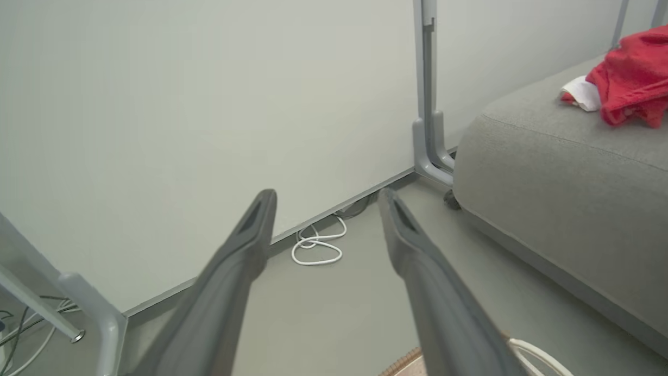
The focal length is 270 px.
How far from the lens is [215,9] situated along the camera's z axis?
46.3 centimetres

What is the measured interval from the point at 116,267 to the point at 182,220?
17.5cm

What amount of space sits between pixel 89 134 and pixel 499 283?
87.7 centimetres

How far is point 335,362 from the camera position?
0.530 meters

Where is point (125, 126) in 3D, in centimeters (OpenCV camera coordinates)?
(-39.0, -11.4, 48.2)

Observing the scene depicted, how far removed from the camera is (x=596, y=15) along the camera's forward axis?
3.184 feet

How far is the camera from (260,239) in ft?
0.275

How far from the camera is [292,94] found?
597 millimetres

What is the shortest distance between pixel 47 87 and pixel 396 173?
826mm

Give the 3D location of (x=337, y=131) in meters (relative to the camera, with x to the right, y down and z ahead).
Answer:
(0.010, -0.148, 0.694)

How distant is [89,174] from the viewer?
48.8 centimetres

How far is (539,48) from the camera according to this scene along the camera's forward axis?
2.962 ft

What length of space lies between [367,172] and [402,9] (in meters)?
0.435

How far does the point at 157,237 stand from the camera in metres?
0.600

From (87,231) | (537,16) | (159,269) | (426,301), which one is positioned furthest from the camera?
(537,16)

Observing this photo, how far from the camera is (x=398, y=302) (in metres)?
0.603

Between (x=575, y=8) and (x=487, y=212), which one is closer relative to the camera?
(x=487, y=212)

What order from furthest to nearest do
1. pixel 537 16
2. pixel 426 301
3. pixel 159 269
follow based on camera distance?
pixel 537 16, pixel 159 269, pixel 426 301

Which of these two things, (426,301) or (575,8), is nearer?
(426,301)

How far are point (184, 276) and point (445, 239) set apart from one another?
2.257 feet

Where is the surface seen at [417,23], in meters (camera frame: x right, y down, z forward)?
(0.217, -0.425, 0.661)

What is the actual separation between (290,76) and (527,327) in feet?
2.305

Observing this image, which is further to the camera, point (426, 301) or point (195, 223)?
point (195, 223)
